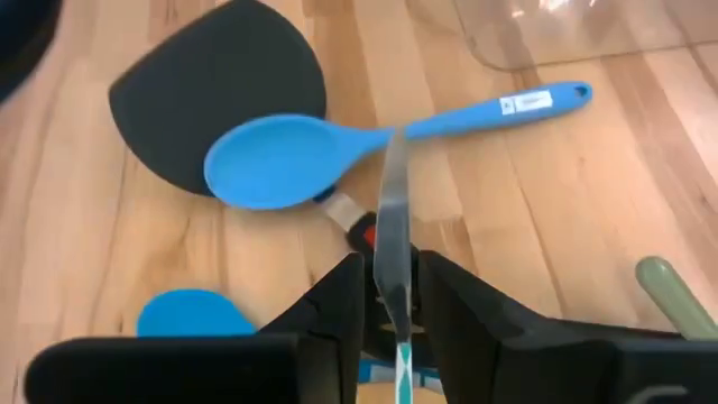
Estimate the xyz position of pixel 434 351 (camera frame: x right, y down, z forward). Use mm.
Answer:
(19, 37, 93)

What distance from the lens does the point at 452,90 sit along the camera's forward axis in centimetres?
27.8

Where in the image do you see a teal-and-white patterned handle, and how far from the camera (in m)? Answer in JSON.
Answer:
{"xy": [404, 376], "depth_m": 0.165}

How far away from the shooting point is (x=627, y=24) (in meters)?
0.297

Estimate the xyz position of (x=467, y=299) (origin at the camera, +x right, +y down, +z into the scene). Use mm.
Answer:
(22, 19, 74)

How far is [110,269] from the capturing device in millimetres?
229

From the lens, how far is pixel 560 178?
0.818 feet

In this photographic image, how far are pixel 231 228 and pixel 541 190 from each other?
0.209m

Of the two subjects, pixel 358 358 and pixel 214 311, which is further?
pixel 214 311

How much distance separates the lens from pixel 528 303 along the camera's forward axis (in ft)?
0.718

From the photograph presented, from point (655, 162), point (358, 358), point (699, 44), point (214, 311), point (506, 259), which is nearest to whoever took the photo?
point (358, 358)

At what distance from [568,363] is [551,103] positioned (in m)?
0.258

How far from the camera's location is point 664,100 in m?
0.273

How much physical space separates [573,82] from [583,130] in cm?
3.7

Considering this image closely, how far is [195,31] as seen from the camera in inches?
8.64

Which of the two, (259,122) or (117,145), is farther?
(117,145)

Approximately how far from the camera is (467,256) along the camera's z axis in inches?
9.05

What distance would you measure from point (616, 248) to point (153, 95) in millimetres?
300
